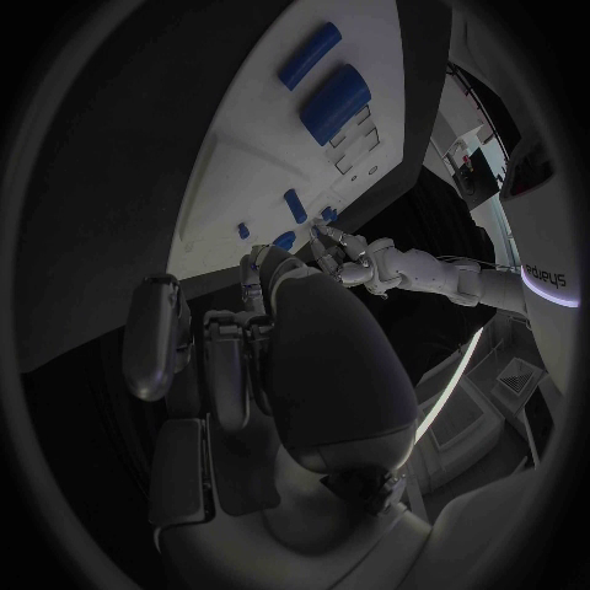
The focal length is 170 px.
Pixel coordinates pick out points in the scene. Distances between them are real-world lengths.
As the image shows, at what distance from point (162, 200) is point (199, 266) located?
5.50 inches

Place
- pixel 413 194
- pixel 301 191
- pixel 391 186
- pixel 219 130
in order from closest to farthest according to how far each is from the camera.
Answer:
pixel 219 130, pixel 301 191, pixel 391 186, pixel 413 194

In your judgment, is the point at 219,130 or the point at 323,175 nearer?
the point at 219,130

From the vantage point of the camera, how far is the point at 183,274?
0.794 ft

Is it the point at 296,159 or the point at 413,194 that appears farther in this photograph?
the point at 413,194

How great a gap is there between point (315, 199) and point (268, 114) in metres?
0.185

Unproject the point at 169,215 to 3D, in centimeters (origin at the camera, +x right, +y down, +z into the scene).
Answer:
(-12.6, -6.6, 13.9)

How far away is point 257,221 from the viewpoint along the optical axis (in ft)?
0.736

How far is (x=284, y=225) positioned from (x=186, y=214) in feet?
0.597

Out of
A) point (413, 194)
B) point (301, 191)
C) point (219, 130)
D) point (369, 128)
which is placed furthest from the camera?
point (413, 194)

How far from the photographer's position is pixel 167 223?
0.476ft

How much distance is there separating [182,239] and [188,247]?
4.4cm

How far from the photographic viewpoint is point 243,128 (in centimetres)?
10.4

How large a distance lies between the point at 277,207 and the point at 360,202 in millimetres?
311

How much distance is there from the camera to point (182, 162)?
104 millimetres

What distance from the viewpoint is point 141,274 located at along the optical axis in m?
0.174

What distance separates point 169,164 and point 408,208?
146.1cm

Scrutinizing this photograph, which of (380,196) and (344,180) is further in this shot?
(380,196)

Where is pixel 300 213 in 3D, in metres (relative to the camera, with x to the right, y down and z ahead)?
(0.013, -0.080, 0.196)

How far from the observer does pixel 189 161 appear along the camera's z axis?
0.108m

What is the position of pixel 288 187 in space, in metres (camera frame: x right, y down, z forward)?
(-0.002, -0.107, 0.191)

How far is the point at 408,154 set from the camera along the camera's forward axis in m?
0.278

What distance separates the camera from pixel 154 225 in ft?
0.437
